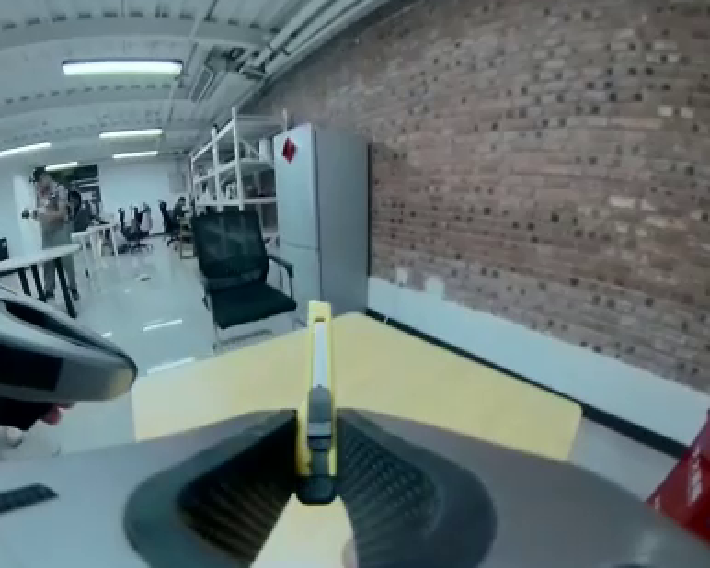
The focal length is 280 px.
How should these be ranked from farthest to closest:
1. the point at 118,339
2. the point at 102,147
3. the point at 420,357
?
1. the point at 102,147
2. the point at 118,339
3. the point at 420,357

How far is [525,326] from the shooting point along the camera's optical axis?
143.8 cm

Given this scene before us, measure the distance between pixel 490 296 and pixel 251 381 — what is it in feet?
4.814

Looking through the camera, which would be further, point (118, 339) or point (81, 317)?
point (81, 317)

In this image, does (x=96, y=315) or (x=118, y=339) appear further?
(x=96, y=315)

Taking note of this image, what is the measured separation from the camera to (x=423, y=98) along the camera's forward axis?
5.020 ft

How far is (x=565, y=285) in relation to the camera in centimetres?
123.4

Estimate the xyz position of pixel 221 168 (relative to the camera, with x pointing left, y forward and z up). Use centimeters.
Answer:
(145.1, 268.4, 128.0)

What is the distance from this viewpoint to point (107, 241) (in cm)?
425.7

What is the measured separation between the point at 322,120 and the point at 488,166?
1586mm

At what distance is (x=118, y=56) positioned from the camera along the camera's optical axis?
176.1 cm

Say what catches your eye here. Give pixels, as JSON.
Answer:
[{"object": "utility knife", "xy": [313, 401]}]

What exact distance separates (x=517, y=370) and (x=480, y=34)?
74.64 inches

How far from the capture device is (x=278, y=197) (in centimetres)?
195.9

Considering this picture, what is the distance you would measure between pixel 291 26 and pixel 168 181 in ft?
13.383

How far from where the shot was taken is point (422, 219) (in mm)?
1797

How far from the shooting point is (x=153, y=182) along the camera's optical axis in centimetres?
418.5

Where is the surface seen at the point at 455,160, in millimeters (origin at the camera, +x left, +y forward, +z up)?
(-600, 1518, 714)
